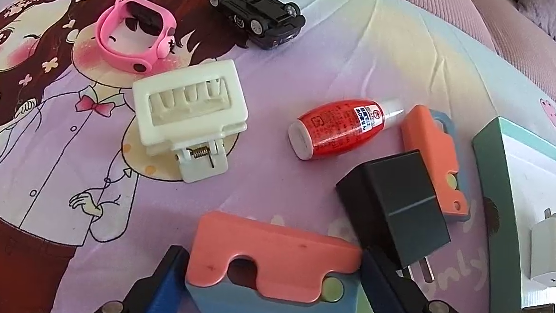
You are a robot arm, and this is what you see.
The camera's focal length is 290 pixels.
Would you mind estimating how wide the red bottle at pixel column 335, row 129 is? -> about 2.6 centimeters
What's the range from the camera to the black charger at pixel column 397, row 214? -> about 11.8 centimeters
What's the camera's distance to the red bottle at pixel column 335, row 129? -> about 13.9 centimeters
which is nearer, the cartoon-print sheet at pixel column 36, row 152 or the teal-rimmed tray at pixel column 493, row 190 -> the cartoon-print sheet
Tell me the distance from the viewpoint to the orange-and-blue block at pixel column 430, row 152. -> about 14.5 centimeters
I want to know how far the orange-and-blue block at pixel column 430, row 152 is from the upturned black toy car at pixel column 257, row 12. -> about 13.2 centimeters
